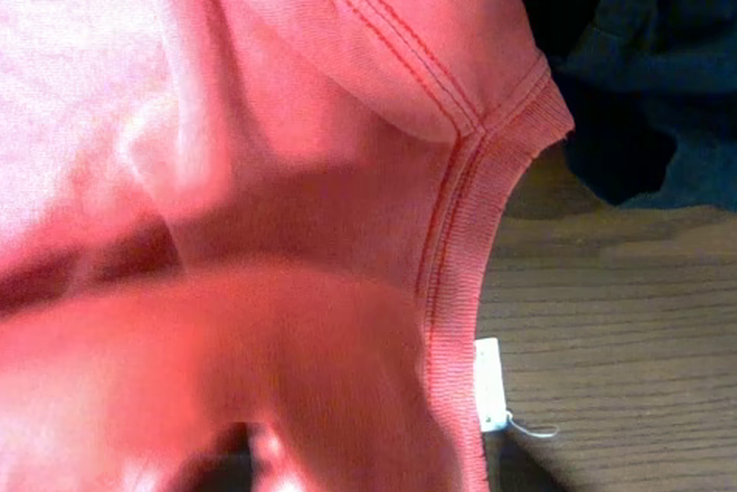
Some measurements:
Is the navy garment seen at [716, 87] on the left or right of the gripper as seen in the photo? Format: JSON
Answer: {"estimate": "right"}
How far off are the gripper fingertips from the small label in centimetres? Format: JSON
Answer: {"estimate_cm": 8.9}
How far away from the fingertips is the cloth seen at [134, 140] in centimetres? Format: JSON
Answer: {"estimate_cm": 12.8}
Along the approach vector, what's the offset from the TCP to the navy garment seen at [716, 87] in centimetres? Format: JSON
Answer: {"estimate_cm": 8.1}
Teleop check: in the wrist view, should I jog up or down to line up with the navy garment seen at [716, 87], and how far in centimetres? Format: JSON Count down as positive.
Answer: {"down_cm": -6.1}
